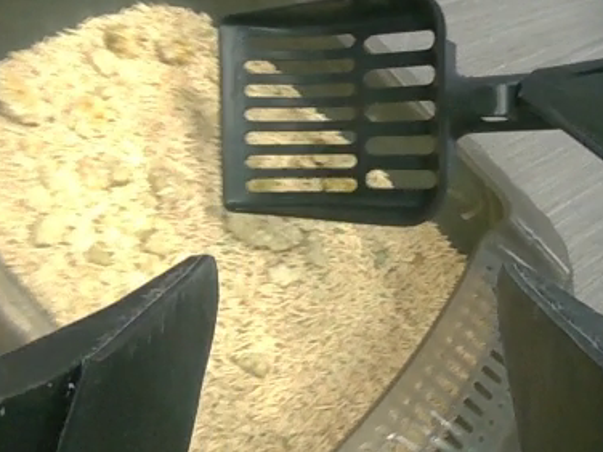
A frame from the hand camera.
Depth estimate for pixel (557, 351), please. Give it in centimetres. No need to be exact. 10
Distance of the scoop located at (334, 106) from the lens? Give it in centimetres. No need to be exact. 28
What distance is pixel (252, 42) from the camera at? Give it in centimetres. No need to be exact. 29
How far away does pixel (445, 183) sit from the point where this was shot? Give it in centimetres. No need to be exact. 25
In terms of depth, which comes first from the camera: pixel (159, 322) or pixel (103, 100)? pixel (159, 322)
What's the depth to pixel (427, 447)? Give it in centimetres. No need to be exact. 28
Distance of pixel (427, 447) relative to the scoop located at (334, 106)? Give it in centimetres. No need to be exact. 16
